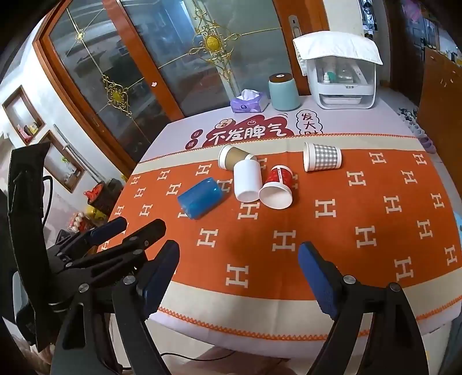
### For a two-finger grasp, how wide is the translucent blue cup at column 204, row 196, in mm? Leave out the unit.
73

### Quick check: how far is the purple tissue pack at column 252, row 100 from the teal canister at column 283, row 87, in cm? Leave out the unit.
14.8

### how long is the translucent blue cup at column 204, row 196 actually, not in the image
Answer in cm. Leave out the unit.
10.6

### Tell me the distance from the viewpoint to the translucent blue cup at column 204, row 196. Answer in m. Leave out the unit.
0.423

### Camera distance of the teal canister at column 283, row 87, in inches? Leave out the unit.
21.1

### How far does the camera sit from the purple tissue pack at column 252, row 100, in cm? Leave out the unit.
64.2

